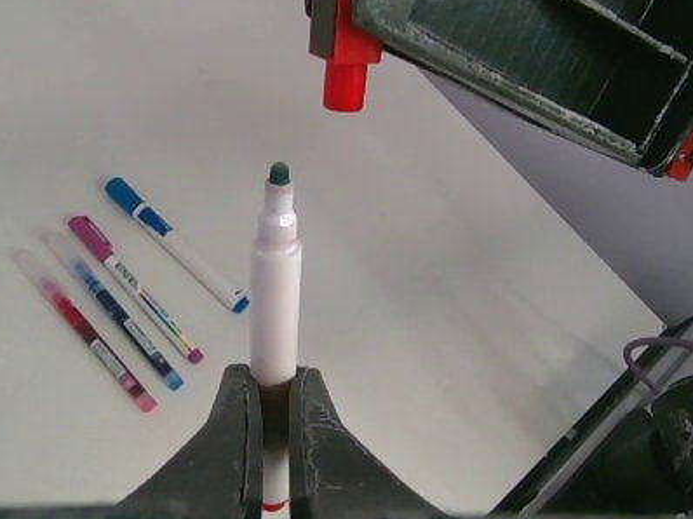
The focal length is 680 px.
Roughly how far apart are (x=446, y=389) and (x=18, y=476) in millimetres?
329

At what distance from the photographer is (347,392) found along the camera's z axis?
50.6 cm

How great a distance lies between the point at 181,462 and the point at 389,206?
581 mm

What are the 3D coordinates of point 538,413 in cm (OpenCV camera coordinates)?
(16.3, 13.2, 58.6)

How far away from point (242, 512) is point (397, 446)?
0.441 metres

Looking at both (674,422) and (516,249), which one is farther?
(516,249)

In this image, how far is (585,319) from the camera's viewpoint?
0.696 metres

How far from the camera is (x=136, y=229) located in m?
0.507

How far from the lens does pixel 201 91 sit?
642mm

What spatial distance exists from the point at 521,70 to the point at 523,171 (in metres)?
0.733

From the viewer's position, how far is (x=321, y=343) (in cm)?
52.3

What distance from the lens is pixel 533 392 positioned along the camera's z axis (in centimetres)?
59.8

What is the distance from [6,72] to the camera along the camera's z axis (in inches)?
21.44

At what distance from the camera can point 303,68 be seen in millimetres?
742

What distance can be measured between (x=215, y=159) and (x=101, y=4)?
0.213 metres

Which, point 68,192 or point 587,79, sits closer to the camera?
point 587,79

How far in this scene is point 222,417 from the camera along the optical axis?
0.108 metres

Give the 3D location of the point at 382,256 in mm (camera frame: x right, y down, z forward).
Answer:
(31, -2, 614)

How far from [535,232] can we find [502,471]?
11.97 inches

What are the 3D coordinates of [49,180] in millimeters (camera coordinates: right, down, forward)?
(-225, -60, 497)

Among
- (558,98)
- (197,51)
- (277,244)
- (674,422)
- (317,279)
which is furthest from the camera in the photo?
(197,51)

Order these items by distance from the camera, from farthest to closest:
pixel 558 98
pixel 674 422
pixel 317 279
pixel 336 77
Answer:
1. pixel 317 279
2. pixel 674 422
3. pixel 558 98
4. pixel 336 77
